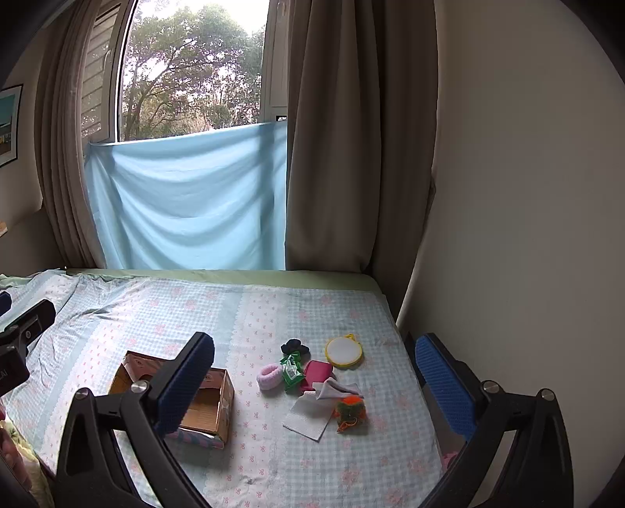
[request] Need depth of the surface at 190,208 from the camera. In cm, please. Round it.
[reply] 108 cm
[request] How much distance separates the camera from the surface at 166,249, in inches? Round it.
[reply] 47 in
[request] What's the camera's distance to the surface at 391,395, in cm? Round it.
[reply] 55 cm
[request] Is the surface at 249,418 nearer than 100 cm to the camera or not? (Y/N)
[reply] Y
